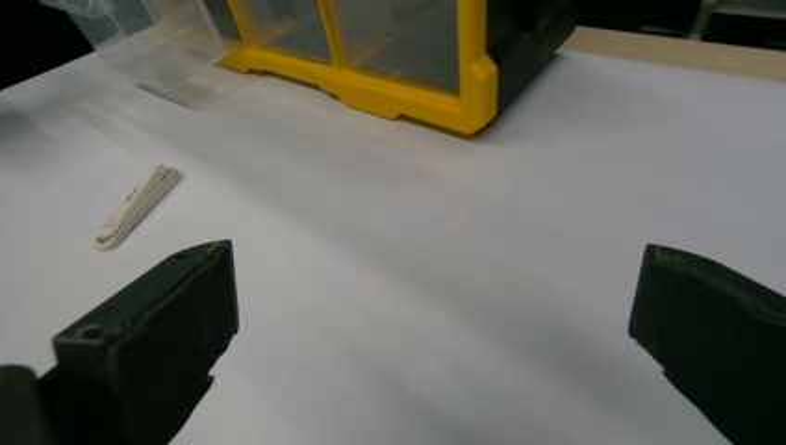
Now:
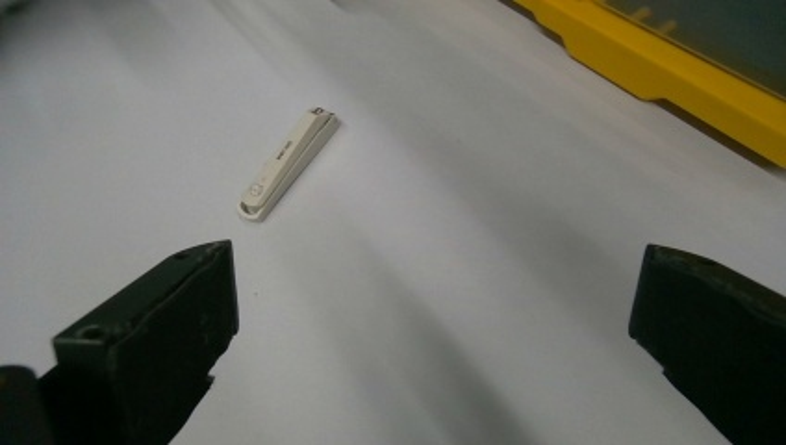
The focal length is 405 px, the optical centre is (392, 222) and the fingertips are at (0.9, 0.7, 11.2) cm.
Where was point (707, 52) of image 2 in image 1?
[417, 81]
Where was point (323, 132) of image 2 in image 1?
[165, 182]
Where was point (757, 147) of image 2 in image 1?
[454, 126]
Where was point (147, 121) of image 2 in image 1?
[25, 205]
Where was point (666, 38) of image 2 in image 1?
[394, 79]
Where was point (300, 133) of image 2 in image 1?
[144, 182]
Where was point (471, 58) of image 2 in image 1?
[279, 120]
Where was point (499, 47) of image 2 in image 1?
[299, 110]
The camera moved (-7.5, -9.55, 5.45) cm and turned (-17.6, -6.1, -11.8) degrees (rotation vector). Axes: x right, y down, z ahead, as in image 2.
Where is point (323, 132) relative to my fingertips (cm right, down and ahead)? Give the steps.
Match in image 1: (165, 182)
Lens distortion: small
With the camera's turn undone = (165, 182) rotated by (17.6, 6.1, 11.8) degrees = (226, 9)
Disparity in y = 9 - 132 = -123 px
Pixels from centre = 9 - 222 = -213 px
Depth = (focal length · move down - pixels from centre · move ahead) / disparity = (405 · (-9.55) - (-213) · 5.45) / (-123) = (-3867.75 - (-1160.85)) / (-123) = -2706.9 / (-123) = 22.0 cm
Right of the camera = (x - centre x) · depth / focal length = (323 - 392) · 22.0 / 405 = -3.7 cm
Down from the camera = (y - centre y) · depth / focal length = (132 - 222) · 22.0 / 405 = -4.9 cm
Offset = (right, down, depth) - fingertips = (-3.7, -4.9, 22.0) - (0.9, 0.7, 11.2) = (-4.6, -5.6, 10.8) cm
Would closing now pinch that exact spot? no
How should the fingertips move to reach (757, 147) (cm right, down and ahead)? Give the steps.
Match in image 1: (454, 126)
Lens distortion: small
With the camera's turn undone = (454, 126) rotated by (17.6, 6.1, 11.8) degrees = (546, -2)
Disparity in x = 546 - 757 = -211 px
Pixels from centre = 546 - 392 = 154 px
Depth = (focal length · move right - pixels from centre · move ahead) / disparity = (405 · (-7.5) - 154 · 5.45) / (-211) = (-3037.5 - 839.3) / (-211) = -3876.8 / (-211) = 18.4 cm
Right of the camera ≈ 16.8 cm
Down from the camera ≈ -3.4 cm
Offset = (right, down, depth) - fingertips = (16.8, -3.4, 18.4) - (0.9, 0.7, 11.2) = (15.9, -4.1, 7.2) cm
Would closing now pinch that exact spot? no
